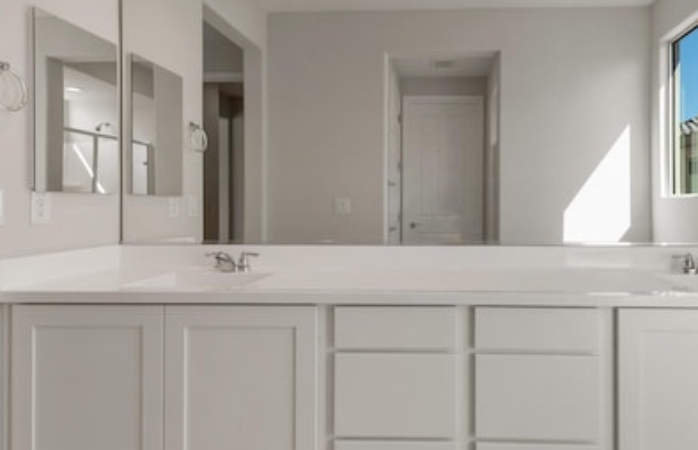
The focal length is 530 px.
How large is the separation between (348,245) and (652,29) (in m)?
1.48

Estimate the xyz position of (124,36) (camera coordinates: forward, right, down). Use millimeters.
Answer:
(2304, -898, -778)

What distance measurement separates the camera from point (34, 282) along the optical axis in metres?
1.88

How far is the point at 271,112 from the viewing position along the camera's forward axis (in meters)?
2.21

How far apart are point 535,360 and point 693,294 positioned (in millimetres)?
509

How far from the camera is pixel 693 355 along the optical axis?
4.74ft

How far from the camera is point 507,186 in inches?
79.6

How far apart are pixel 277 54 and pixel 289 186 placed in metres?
0.54

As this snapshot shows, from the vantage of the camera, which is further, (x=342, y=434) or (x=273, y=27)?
(x=273, y=27)

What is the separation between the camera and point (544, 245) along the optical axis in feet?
6.69

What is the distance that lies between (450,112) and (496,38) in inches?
14.0

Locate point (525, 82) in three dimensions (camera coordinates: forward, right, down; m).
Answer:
(1.99, 0.70, -0.56)

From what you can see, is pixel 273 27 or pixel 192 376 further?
pixel 273 27

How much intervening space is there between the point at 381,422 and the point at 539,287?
0.78 metres

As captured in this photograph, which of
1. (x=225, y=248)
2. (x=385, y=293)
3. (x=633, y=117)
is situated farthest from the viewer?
(x=225, y=248)

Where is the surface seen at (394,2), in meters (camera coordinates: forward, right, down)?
(2.10, 0.19, -0.90)

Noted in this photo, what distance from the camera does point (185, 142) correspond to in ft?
7.63

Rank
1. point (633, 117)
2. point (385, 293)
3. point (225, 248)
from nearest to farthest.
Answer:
point (385, 293) < point (633, 117) < point (225, 248)

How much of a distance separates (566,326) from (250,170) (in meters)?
1.38

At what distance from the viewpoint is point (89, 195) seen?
2.18m

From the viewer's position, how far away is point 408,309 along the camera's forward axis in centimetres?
162

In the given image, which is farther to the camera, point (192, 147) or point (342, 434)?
point (192, 147)

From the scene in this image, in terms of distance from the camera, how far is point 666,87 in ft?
6.16
